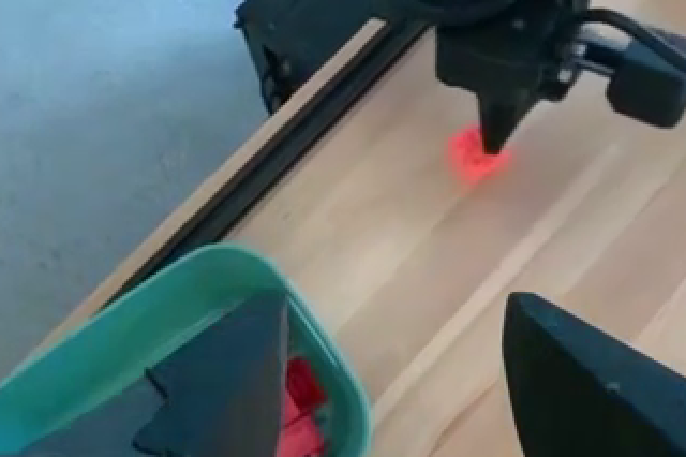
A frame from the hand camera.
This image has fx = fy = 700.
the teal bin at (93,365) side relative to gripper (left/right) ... left
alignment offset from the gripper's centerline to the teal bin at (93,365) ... left 15.6 centimetres; down 17.7 centimetres
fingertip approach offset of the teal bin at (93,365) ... 26.0 centimetres
